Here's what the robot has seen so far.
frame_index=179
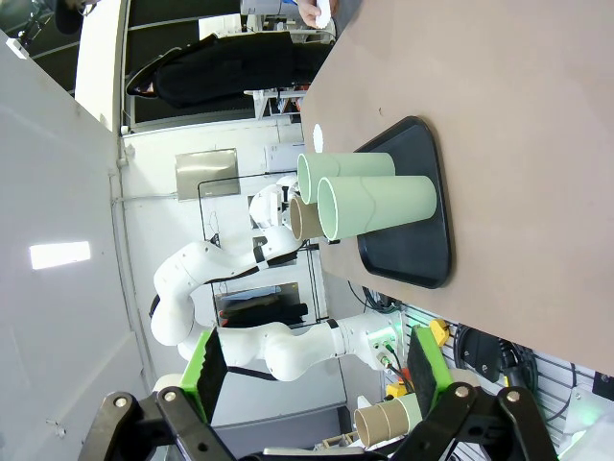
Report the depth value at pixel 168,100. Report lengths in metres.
Around 2.28 m.

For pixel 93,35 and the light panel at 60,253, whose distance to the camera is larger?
Pixel 93,35.

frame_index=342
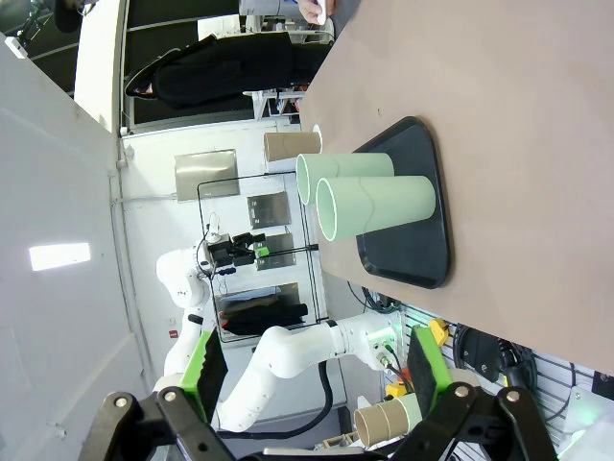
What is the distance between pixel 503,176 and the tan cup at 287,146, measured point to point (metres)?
Around 0.70 m.

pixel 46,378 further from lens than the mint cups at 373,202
Yep.

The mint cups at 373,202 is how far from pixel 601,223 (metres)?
Around 0.28 m.

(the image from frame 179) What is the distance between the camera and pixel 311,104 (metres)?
Around 1.02 m.

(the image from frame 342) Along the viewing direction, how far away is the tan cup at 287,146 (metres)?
Around 0.96 m.

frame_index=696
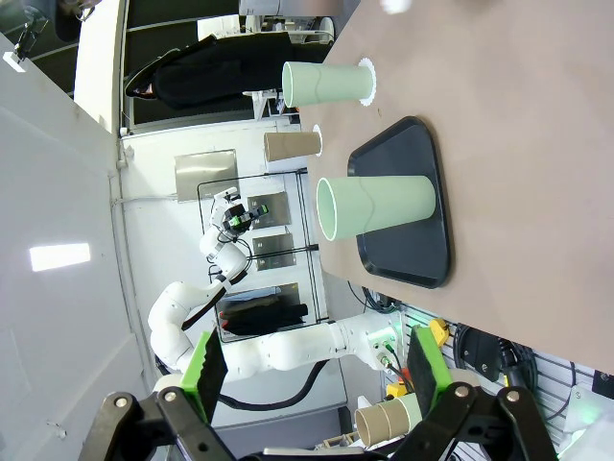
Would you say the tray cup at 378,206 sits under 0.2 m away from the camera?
Nope.

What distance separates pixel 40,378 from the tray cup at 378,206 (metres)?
Around 2.49 m.

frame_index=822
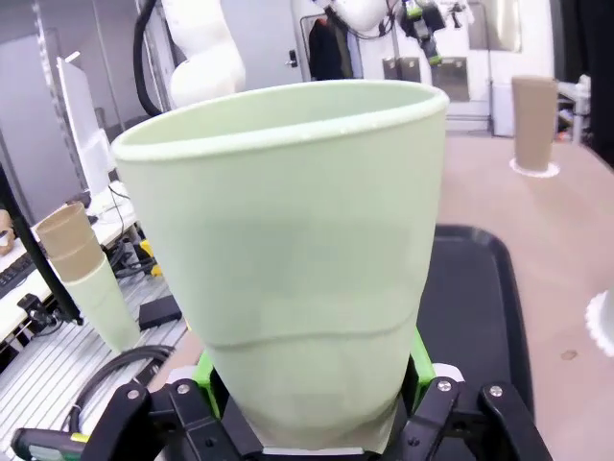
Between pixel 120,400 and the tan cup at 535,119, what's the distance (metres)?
Around 0.61 m.

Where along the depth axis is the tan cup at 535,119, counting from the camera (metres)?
Around 0.46 m.

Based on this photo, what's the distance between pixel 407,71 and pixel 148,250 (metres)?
Around 3.34 m.

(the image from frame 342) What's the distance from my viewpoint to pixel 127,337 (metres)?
Around 3.57 m.

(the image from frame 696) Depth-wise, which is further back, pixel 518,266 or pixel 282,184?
Pixel 282,184.

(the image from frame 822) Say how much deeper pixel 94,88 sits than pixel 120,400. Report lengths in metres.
Around 2.39 m.

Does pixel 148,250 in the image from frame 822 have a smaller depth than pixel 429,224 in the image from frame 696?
Nope.

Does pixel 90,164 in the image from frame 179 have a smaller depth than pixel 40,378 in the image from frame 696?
Nope.

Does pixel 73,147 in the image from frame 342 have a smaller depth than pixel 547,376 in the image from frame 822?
Nope.

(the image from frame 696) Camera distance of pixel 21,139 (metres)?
Around 1.78 m.

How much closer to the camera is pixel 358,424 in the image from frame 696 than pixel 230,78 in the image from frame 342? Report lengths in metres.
1.51 m.

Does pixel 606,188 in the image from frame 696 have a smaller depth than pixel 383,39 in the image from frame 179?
Yep.

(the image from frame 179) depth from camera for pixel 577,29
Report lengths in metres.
Around 0.20 m.

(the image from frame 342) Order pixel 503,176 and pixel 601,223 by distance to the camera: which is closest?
Pixel 601,223.

